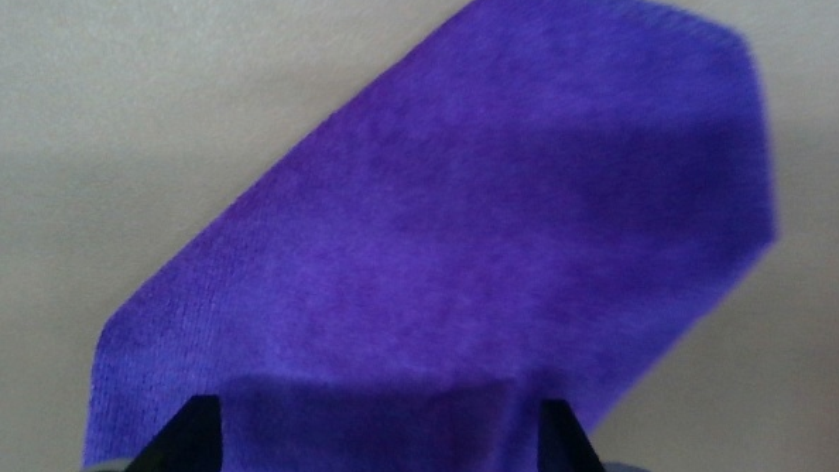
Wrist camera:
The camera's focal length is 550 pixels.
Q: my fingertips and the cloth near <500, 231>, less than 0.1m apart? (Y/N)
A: Y
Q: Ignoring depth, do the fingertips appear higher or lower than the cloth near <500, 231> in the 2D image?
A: lower
